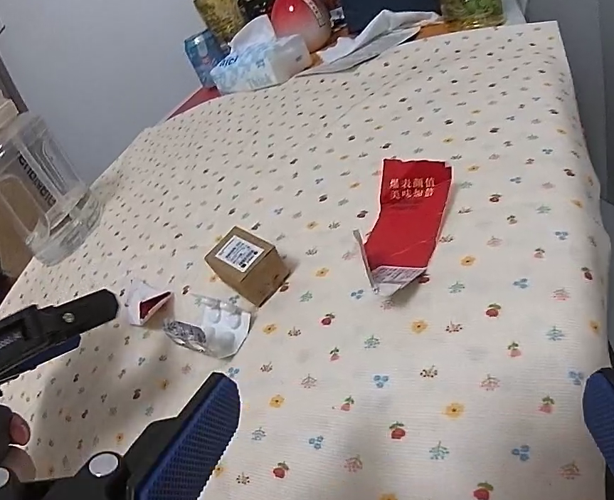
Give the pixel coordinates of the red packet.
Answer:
[410,216]

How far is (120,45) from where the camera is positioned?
1230 mm

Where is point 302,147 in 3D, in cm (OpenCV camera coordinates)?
(-0.7, -9.7, 41.4)

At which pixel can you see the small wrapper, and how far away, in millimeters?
(148, 303), 308 millimeters

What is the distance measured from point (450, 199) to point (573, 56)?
1.460 ft

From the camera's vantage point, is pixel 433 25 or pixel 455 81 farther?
pixel 433 25

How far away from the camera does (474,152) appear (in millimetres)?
295

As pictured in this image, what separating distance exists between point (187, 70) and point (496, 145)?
115.3cm

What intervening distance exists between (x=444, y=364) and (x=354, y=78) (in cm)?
41.3

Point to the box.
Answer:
(247, 264)

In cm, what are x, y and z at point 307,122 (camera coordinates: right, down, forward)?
(-0.3, -13.5, 45.8)

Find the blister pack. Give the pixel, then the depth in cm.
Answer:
(214, 327), 27.3 cm

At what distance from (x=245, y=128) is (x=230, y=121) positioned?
61 millimetres

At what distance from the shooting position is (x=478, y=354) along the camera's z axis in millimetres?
182

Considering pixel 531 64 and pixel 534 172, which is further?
pixel 531 64

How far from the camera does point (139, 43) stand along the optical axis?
47.23 inches

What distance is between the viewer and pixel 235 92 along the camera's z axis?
25.82 inches

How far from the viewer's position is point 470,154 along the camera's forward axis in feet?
0.971

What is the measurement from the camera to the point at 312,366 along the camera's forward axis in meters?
0.220

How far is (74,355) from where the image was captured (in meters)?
0.334

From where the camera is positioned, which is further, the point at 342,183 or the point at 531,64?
the point at 531,64
